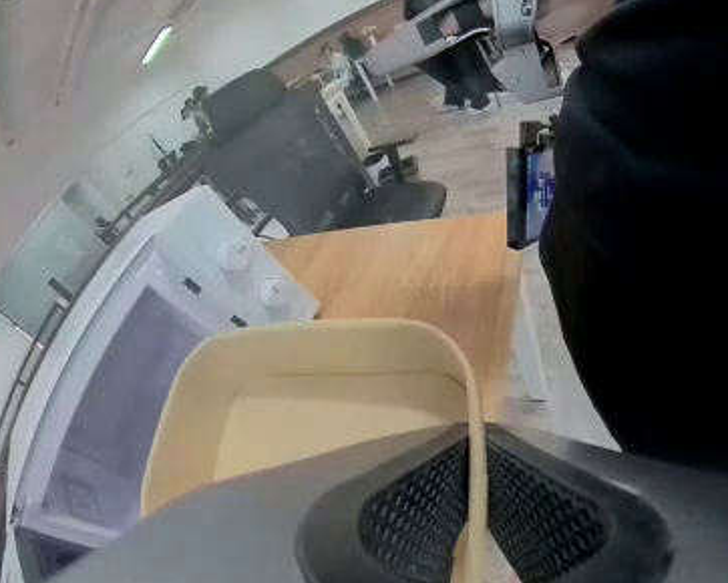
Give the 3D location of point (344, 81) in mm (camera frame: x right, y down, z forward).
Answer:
(-468, -3093, 4104)

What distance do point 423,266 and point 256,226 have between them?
3.832ft

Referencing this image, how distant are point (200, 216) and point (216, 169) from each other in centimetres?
85.8

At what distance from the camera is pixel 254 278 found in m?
0.414

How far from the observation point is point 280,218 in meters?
1.234

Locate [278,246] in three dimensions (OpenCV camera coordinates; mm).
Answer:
(-208, -106, 758)

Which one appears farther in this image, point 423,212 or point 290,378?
point 423,212

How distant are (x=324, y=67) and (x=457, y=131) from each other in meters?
3.132

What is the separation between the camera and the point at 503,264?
37.2cm

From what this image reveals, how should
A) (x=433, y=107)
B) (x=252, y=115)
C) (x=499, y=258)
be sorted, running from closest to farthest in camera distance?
(x=499, y=258)
(x=252, y=115)
(x=433, y=107)

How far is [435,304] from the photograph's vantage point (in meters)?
0.397

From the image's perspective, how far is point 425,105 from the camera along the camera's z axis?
3.264 meters

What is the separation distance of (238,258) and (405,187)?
1042 millimetres

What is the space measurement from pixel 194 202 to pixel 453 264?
0.340 meters

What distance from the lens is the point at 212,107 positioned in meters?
0.998

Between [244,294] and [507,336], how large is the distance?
0.330 meters

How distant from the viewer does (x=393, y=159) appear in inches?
49.38

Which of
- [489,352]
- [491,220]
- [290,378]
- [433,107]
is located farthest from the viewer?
[433,107]

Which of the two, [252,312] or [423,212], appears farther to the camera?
[423,212]

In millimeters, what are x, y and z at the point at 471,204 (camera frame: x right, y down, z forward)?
(646, -554, 1752)

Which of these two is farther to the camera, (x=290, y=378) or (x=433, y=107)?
(x=433, y=107)

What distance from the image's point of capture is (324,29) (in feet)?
12.708

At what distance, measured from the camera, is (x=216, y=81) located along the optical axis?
4.346m
